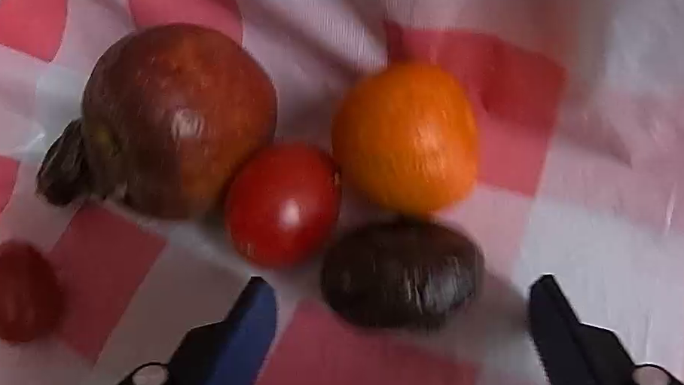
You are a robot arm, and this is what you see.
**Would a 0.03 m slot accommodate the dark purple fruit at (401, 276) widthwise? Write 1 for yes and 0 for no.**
0

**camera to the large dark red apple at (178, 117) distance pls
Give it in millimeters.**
around 115 mm

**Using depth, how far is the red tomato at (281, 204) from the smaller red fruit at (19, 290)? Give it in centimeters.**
around 10.1 cm

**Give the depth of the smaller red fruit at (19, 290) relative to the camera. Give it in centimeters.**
around 11.2 cm

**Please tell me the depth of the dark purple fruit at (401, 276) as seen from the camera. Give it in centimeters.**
around 10.5 cm

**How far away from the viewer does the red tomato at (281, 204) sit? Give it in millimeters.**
around 123 mm

